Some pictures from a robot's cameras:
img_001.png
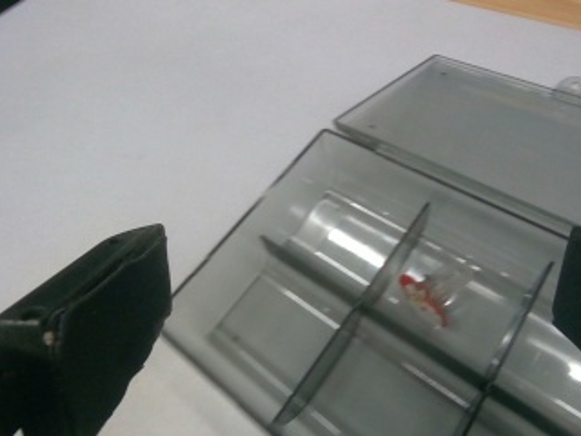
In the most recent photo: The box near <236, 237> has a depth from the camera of 230 mm.
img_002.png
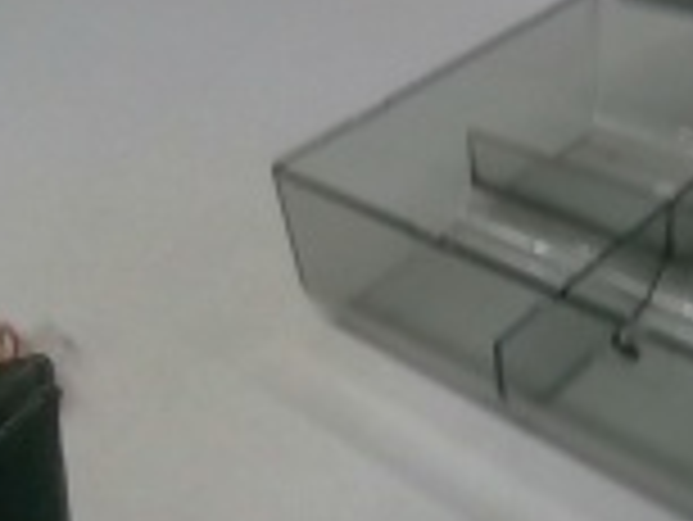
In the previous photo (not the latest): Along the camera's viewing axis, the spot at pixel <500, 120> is 233 mm out.
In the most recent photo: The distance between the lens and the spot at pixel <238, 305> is 253 mm.
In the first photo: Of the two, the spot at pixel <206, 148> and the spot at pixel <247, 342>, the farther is the spot at pixel <206, 148>.
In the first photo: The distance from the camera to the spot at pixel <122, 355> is 72 mm.
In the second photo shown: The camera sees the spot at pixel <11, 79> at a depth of 391 mm.
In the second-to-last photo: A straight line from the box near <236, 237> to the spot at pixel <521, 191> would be 160 mm long.
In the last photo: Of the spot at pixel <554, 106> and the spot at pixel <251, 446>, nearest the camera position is the spot at pixel <251, 446>.
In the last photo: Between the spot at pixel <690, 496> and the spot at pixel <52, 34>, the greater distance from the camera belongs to the spot at pixel <52, 34>.
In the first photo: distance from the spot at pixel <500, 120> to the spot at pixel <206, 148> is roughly 192 mm
